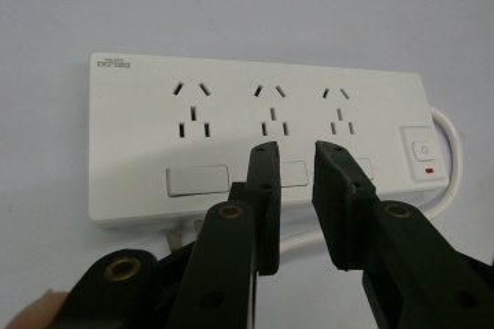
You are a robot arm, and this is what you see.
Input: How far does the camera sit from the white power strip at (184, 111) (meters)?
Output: 0.151
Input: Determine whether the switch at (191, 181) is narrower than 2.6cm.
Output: Yes.
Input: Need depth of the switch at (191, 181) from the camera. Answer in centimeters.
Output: 14.2
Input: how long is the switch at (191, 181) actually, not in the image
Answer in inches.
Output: 1.1
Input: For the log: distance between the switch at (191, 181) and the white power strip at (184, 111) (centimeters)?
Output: 3.7
